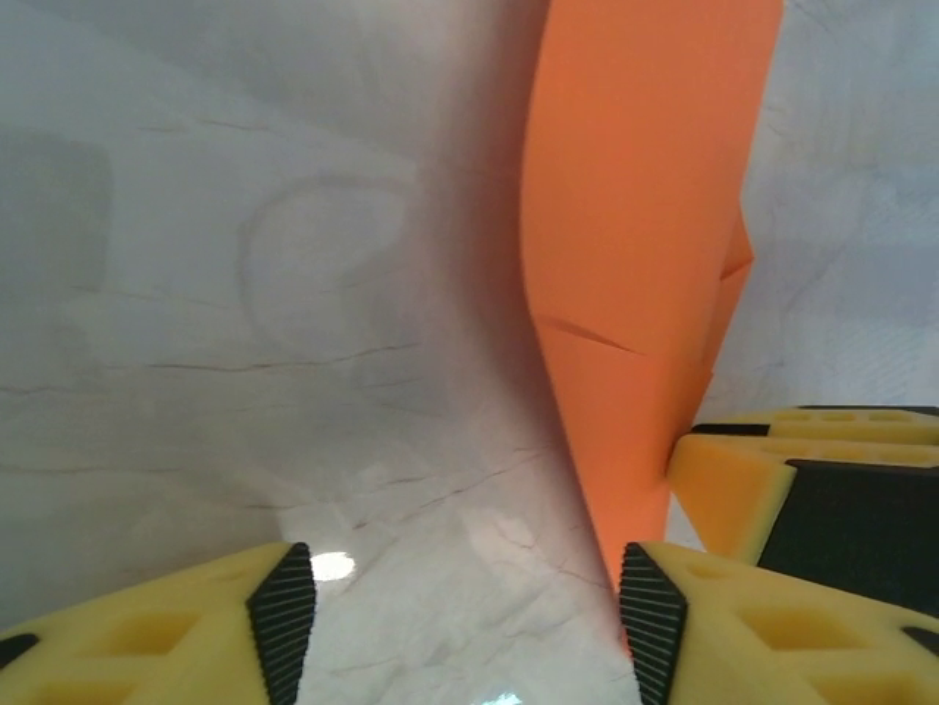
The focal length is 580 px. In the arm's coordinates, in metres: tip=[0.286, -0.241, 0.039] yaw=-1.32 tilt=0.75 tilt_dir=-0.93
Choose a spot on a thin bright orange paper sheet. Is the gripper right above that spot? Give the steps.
Thin bright orange paper sheet: at (637, 256)
Where the gripper would land: (390, 524)
Offset right in the picture ~ 0.070 m
Offset up in the picture ~ 0.049 m
Picture right, in the arm's axes = (cos(yaw), sin(yaw)) = (cos(-1.32), sin(-1.32)) = (0.248, -0.969)
Picture up, in the arm's axes = (-sin(yaw), cos(yaw)) = (0.969, 0.248)
Move = offset right * picture right + offset up * picture up = 0.070 * (0.248, -0.969) + 0.049 * (0.969, 0.248) = (0.065, -0.056) m
New position = tip + move = (0.286, -0.241) + (0.065, -0.056) = (0.351, -0.297) m
Distance to move = sqrt(0.065**2 + (-0.056)**2) = 0.086 m
Lined up (within 0.02 m)? 0.086 >= 0.02, so no
